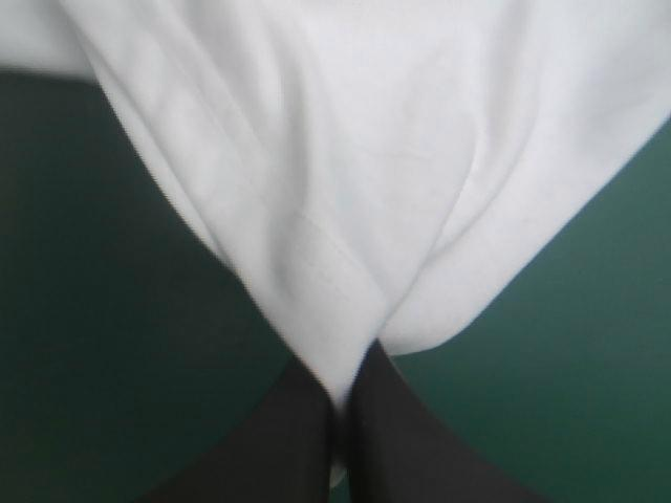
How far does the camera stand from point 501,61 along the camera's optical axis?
0.168 metres

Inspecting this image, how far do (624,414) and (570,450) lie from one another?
26 millimetres

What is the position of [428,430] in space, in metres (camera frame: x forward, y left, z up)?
(0.077, -0.014, -0.030)

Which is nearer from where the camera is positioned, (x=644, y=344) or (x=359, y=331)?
(x=359, y=331)

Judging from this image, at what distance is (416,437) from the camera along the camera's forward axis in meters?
0.075

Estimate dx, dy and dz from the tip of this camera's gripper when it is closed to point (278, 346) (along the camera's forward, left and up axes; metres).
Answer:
(0.073, 0.023, -0.013)

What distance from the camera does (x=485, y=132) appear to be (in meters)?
0.168

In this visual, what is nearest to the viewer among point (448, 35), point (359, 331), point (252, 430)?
point (252, 430)

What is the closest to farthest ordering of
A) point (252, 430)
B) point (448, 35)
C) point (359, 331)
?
point (252, 430) → point (359, 331) → point (448, 35)

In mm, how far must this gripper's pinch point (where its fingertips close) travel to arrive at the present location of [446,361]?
95

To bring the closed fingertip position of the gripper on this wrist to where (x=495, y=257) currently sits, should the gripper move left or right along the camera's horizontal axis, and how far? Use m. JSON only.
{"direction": "right", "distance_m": 0.053}

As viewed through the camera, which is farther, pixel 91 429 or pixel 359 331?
pixel 91 429

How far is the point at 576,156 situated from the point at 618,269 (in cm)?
5.4

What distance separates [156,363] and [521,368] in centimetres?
14.1

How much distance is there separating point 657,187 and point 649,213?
1.0cm

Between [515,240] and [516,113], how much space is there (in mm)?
42

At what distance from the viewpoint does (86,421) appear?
0.193m

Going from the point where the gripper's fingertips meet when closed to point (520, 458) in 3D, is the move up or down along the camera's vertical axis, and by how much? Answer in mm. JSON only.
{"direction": "down", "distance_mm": 63}

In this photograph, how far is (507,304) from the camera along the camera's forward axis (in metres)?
0.202

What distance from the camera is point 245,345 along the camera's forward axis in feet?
0.639

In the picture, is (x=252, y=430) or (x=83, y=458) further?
(x=83, y=458)

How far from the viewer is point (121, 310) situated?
0.188 metres

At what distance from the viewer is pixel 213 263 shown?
18.8cm

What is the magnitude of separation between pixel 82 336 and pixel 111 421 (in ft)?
0.111

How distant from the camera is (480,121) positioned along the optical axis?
6.61 inches

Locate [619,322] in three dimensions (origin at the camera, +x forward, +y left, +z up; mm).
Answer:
(207, -113, -38)

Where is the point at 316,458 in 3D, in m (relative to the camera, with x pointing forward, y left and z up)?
(0.072, 0.003, -0.032)
